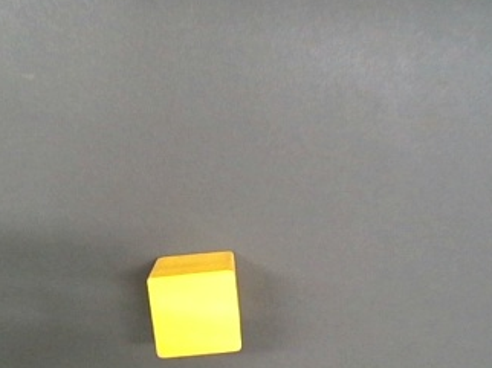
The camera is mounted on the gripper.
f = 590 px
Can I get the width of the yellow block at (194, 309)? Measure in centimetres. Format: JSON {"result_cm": 5.0}
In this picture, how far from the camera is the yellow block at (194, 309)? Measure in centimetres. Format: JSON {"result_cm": 33.8}
